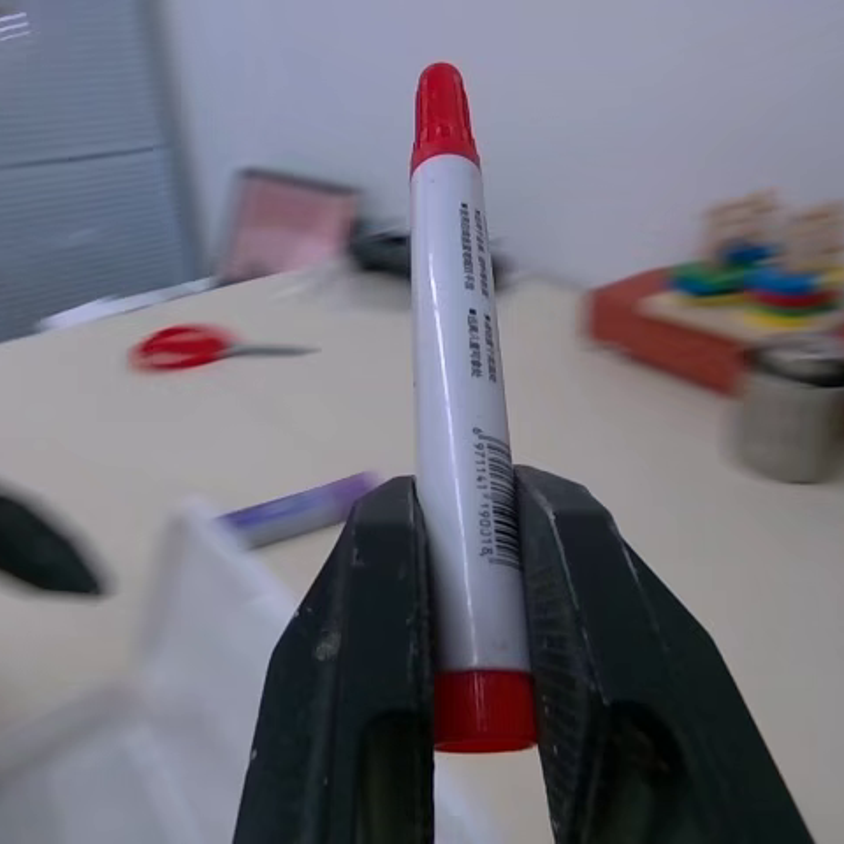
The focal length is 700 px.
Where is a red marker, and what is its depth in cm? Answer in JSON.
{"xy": [466, 493], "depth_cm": 9.0}
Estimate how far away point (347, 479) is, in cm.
42.8
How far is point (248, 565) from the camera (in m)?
0.232
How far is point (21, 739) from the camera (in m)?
0.287
